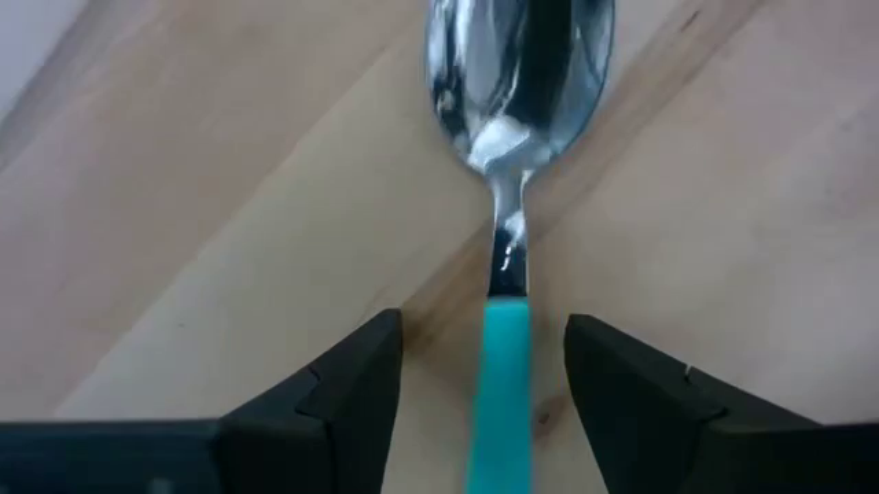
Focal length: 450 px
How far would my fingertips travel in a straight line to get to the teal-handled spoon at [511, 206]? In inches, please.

Around 1.2 inches to the teal-handled spoon at [511, 206].

